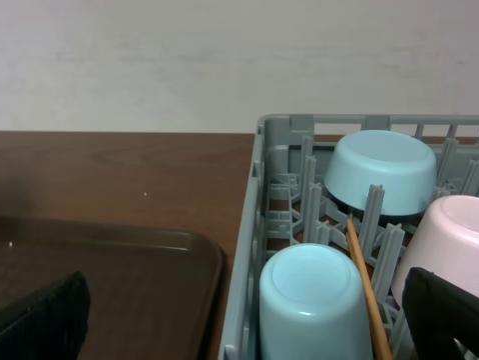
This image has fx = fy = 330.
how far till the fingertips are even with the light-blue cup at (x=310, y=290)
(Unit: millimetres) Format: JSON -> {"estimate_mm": 57}
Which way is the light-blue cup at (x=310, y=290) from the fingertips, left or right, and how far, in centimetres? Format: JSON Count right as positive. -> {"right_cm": 3.7}
